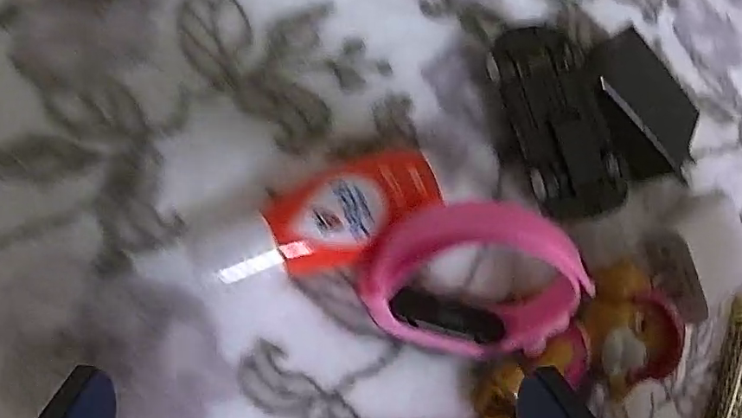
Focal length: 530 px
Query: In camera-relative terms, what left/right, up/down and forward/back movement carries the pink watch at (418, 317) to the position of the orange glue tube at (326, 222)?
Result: left by 1.1 inches; up by 1.1 inches; back by 0.1 inches
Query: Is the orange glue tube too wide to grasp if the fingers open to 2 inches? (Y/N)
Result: N
